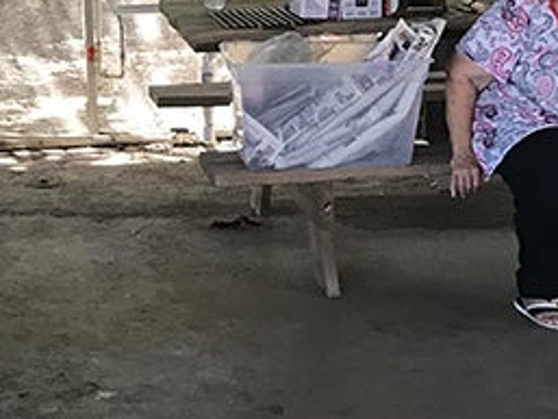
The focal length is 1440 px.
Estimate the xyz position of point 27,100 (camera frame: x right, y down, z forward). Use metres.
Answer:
(-1.33, -0.57, 7.59)

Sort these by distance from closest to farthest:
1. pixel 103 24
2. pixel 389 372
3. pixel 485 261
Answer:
pixel 389 372, pixel 485 261, pixel 103 24

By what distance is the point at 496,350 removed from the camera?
434cm

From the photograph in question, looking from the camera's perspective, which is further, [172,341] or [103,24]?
[103,24]

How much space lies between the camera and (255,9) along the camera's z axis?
18.4ft

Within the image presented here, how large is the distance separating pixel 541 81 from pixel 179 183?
2.26 m

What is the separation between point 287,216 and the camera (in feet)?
19.2

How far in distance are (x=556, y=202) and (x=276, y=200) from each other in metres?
1.83

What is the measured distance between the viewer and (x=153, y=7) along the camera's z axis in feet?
23.1

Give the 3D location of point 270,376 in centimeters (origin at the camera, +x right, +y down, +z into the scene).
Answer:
(-3, 48, 413)

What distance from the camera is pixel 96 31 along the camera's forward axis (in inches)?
285

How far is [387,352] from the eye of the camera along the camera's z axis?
14.2 ft

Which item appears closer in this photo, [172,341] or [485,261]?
[172,341]

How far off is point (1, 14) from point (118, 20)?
2.01 feet

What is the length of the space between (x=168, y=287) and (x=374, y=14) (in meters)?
1.25

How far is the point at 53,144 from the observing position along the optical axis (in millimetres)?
7229

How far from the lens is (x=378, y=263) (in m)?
5.22

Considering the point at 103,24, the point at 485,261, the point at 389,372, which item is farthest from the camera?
the point at 103,24

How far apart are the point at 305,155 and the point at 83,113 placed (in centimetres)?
300

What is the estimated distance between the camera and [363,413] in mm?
3877

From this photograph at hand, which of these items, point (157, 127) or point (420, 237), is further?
point (157, 127)

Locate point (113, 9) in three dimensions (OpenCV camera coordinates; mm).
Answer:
(-806, -974, 7032)

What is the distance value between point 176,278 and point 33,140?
2.43 metres
